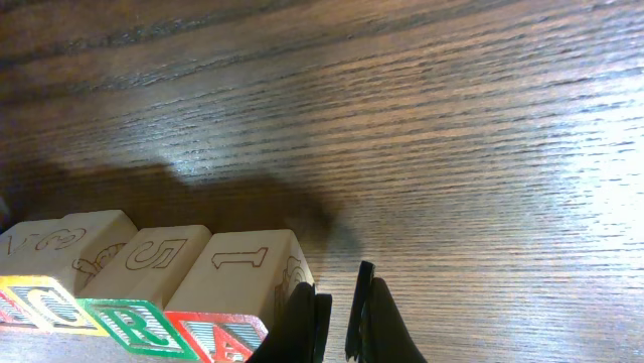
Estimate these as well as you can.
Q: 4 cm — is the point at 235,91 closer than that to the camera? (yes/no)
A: No
